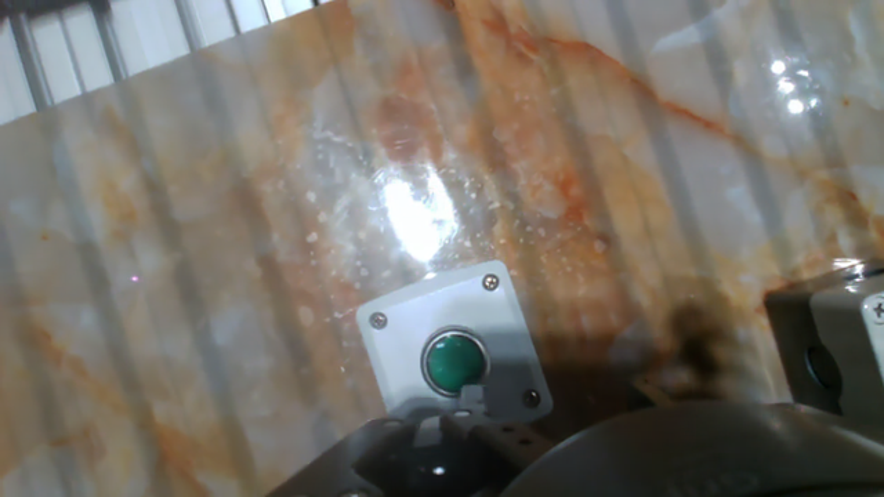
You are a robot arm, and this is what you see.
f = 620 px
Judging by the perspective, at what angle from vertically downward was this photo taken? approximately 3 degrees
